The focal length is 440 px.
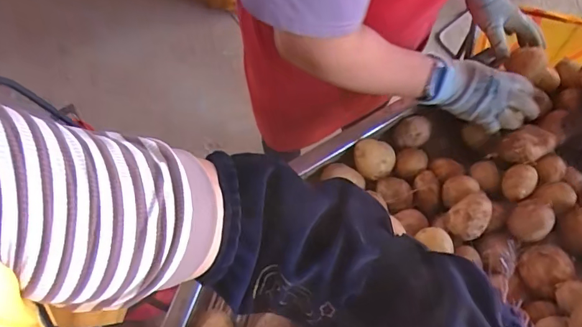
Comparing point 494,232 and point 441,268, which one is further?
point 494,232

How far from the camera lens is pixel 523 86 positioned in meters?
0.609

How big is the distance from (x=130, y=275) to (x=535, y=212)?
511mm

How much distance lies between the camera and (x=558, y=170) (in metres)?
0.617

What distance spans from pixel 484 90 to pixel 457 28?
1299mm

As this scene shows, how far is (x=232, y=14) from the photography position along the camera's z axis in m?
1.841

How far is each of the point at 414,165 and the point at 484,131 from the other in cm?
12.6

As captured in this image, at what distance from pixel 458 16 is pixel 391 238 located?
63.76 inches

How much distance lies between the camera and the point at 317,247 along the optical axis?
0.927 ft

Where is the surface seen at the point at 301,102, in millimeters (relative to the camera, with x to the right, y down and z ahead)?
(24, -134, 963)

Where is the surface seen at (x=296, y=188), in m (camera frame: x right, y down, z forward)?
(0.004, 0.017, 0.296)

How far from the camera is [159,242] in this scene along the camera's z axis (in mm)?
241

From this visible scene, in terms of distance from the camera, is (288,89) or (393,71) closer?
(393,71)

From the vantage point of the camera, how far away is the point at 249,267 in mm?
286

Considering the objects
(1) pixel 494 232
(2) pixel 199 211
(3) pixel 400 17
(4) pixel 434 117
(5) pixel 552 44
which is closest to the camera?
(2) pixel 199 211

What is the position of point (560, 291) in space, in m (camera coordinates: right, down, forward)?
(0.303, 0.144, 0.494)

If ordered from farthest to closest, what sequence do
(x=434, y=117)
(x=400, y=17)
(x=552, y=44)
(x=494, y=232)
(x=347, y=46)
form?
(x=552, y=44)
(x=434, y=117)
(x=494, y=232)
(x=400, y=17)
(x=347, y=46)

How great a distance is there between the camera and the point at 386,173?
0.650 meters

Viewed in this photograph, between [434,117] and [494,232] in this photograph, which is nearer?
[494,232]

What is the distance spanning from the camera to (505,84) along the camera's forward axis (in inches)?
24.10

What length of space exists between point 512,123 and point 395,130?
0.166 m

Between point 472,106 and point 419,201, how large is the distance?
155 millimetres

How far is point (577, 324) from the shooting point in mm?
437
